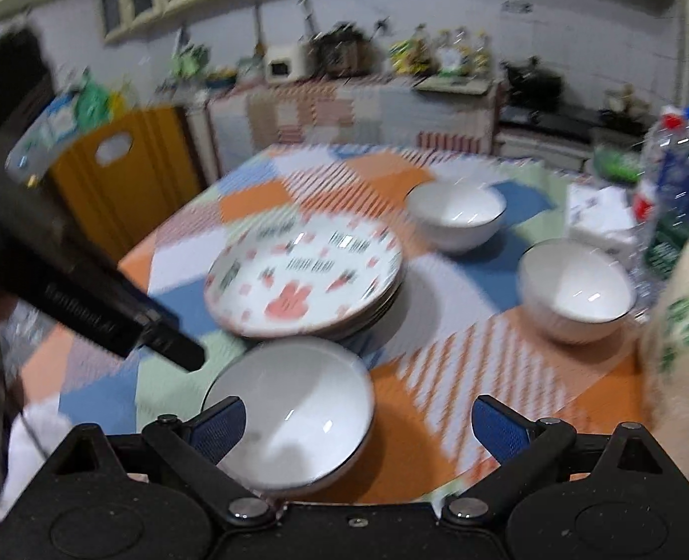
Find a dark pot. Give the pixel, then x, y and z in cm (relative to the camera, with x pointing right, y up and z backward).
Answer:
(535,87), at (75.3, 80.1, -123.1)

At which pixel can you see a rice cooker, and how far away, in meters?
(338, 51), 1.495 meters

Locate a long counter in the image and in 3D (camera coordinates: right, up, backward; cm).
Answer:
(363,104), at (7.3, 71.6, -140.9)

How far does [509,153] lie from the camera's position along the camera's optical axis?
4.241 ft

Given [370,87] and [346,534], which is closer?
[346,534]

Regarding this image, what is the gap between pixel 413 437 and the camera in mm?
267

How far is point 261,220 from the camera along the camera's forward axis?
577mm

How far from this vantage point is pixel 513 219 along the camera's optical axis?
1.631ft

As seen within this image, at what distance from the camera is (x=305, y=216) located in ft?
1.489

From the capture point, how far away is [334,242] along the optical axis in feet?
1.436

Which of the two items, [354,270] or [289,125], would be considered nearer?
[354,270]

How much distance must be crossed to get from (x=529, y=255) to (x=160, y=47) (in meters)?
2.728

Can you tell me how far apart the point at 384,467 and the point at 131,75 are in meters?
2.899

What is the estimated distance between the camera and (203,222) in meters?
0.604

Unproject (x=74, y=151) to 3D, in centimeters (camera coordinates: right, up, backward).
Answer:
(-56.4, 28.4, -60.3)

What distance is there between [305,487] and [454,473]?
0.371ft

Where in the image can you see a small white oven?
(286, 64)

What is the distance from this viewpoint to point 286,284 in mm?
394

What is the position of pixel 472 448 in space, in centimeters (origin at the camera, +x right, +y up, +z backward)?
(9.7, -12.5, -25.1)

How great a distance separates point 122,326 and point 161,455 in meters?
0.085

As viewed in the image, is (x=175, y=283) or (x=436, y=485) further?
(x=175, y=283)
